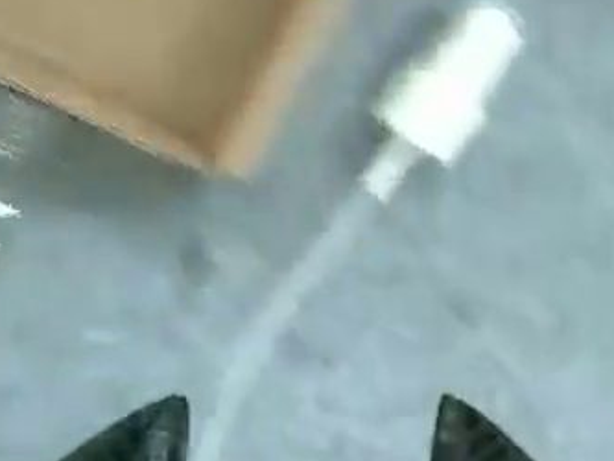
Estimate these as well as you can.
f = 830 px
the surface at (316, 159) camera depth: 230 mm.
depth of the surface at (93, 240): 231 mm.
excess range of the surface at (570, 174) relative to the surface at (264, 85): 49 mm.
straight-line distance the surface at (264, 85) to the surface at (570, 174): 97 mm.
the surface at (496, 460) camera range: 110 mm.
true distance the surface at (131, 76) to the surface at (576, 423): 161 mm.
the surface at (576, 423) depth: 246 mm.
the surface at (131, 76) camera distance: 223 mm.
